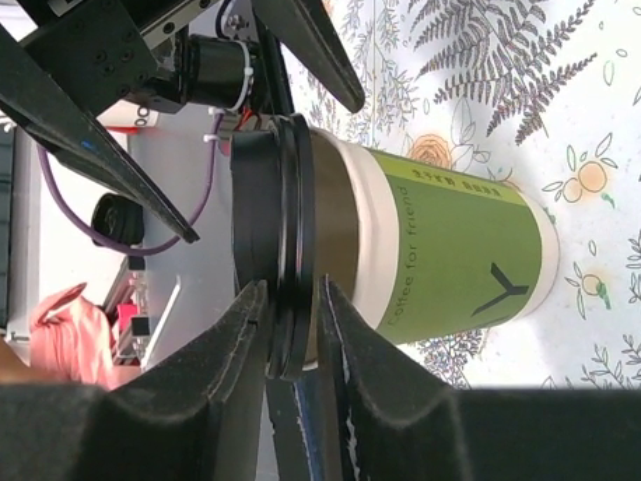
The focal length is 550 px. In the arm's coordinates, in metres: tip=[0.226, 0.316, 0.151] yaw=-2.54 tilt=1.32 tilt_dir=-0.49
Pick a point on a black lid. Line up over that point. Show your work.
Black lid: at (273, 189)
Spot straight below the gripper: (302, 293)
Offset right in the image ≈ -0.008 m
Offset up in the image ≈ 0.030 m
Image right, in the arm's axes = (cos(yaw), sin(yaw)) = (cos(-2.54), sin(-2.54)) = (-0.824, -0.566)
Image up, in the arm's axes = (-sin(yaw), cos(yaw)) = (0.566, -0.824)
Move = offset right × image right + offset up × image up = -0.008 × (-0.824, -0.566) + 0.030 × (0.566, -0.824) = (0.024, -0.020) m
New position = tip + move = (0.226, 0.316) + (0.024, -0.020) = (0.250, 0.296) m
Length of the move = √(0.024² + (-0.020)²) = 0.031 m
Already lined up (within 0.02 m)? 0.031 ≥ 0.02, so no
